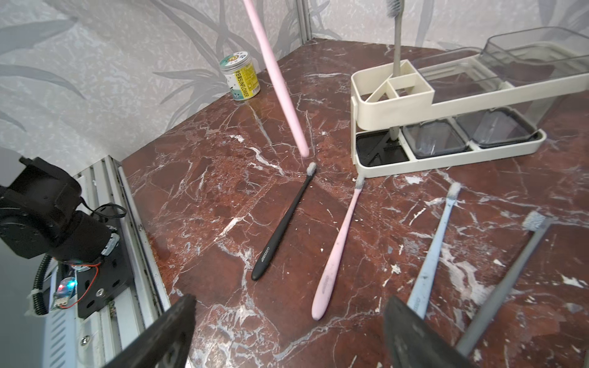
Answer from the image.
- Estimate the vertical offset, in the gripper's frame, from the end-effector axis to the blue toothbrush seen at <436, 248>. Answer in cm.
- 6.8 cm down
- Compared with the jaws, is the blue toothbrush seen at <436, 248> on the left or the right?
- Right
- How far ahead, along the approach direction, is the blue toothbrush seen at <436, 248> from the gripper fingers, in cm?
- 11.0 cm
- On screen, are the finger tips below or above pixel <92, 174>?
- Below
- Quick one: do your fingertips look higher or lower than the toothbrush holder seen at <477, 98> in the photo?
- Lower
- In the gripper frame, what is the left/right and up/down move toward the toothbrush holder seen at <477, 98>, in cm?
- 20.1 cm to the right; 6.7 cm up
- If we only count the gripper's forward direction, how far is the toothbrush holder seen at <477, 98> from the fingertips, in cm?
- 17.5 cm
